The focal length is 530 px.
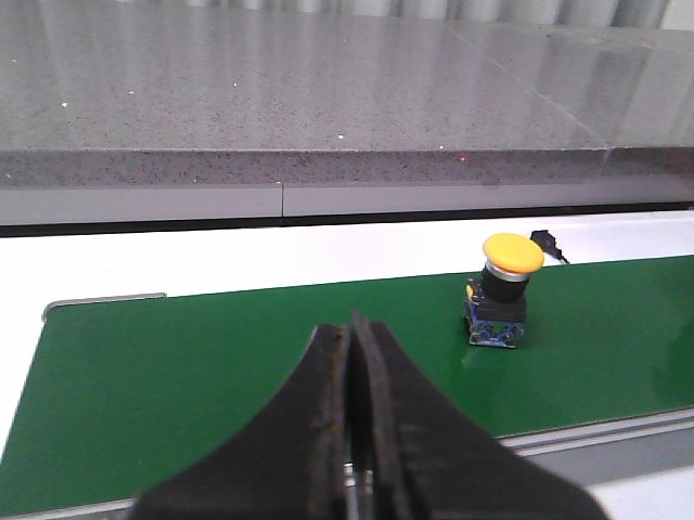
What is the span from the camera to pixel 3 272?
0.493 metres

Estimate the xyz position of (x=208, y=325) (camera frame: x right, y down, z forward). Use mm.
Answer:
(-95, 61, 365)

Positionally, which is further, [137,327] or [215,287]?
[215,287]

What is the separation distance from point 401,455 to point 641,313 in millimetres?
401

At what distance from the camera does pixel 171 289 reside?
49.3cm

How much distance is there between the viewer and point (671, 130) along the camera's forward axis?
67.1 cm

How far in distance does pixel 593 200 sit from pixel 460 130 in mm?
205

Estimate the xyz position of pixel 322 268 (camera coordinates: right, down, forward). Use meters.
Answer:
(-0.026, 0.033, 0.537)

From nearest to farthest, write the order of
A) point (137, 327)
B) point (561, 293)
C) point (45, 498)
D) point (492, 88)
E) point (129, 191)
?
1. point (45, 498)
2. point (137, 327)
3. point (561, 293)
4. point (129, 191)
5. point (492, 88)

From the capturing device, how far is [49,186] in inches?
20.47

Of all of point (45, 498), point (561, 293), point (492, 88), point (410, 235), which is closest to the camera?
point (45, 498)

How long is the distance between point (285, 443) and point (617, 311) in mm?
399

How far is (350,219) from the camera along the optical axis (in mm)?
614

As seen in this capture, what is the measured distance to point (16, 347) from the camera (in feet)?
1.390

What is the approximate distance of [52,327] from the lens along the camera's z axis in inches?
13.88

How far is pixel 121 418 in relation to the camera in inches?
11.78

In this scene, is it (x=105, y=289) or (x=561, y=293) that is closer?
(x=561, y=293)

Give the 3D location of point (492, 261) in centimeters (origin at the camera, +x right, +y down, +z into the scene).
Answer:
(9.2, 1.6, 33.7)

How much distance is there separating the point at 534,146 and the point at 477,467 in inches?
22.76

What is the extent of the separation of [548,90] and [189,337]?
63.6cm

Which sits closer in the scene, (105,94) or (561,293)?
(561,293)

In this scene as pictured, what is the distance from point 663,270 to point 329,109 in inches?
15.33

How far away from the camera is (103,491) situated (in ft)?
0.867
